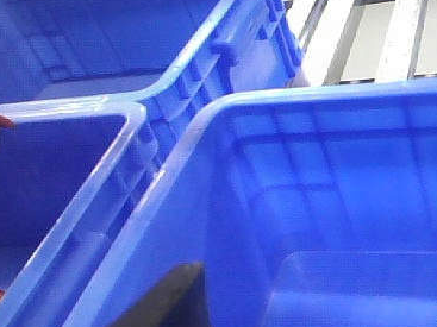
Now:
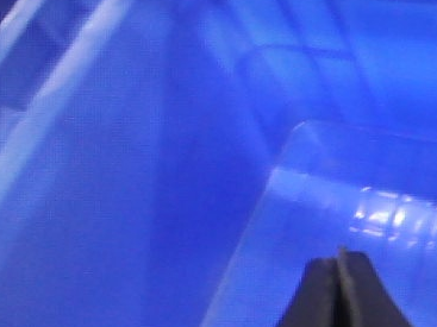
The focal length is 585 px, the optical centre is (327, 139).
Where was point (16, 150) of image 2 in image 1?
[124, 245]
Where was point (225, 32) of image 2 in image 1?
[243, 177]
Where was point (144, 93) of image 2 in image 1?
[197, 213]
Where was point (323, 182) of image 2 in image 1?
[315, 296]
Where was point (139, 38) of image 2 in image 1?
[196, 174]
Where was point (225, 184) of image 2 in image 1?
[242, 298]
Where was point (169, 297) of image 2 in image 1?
out of view
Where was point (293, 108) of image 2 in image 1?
[285, 241]
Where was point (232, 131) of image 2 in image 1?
[246, 254]
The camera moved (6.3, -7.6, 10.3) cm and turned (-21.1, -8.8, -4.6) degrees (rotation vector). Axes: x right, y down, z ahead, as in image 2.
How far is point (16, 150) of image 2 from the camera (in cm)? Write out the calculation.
In image 1: (124, 245)
Lens distortion: small
Corrected for the turn = (124, 245) rotated by (21.1, 8.8, 4.6) degrees = (221, 14)
Parallax in x = 221 - 16 = 205 px
Pixels from centre = 221 - 327 = -106 px
Depth = (focal length * move right - pixels from centre * move ahead) / parallax = (585 * 6.3 - (-106) * 10.3) / 205 = (3685.5 - (-1091.8)) / 205 = 4777.3 / 205 = 23.3 cm
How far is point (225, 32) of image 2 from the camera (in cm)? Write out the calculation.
In image 1: (243, 177)
Lens distortion: small
Corrected for the turn = (243, 177) rotated by (21.1, 8.8, 4.6) degrees = (339, -47)
Parallax in x = 339 - 225 = 114 px
Pixels from centre = 339 - 327 = 12 px
Depth = (focal length * move right - pixels from centre * move ahead) / parallax = (585 * 6.3 - 12 * 10.3) / 114 = (3685.5 - 123.6) / 114 = 3561.9 / 114 = 31.2 cm
